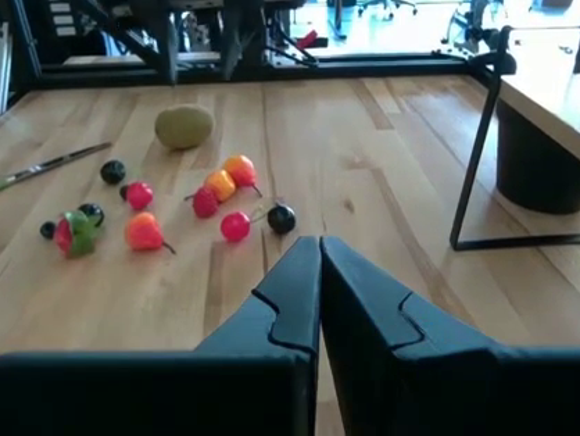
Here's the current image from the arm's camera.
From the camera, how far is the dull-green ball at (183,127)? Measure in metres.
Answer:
approx. 0.519 metres
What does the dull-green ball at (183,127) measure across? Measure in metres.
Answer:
approx. 0.067 metres
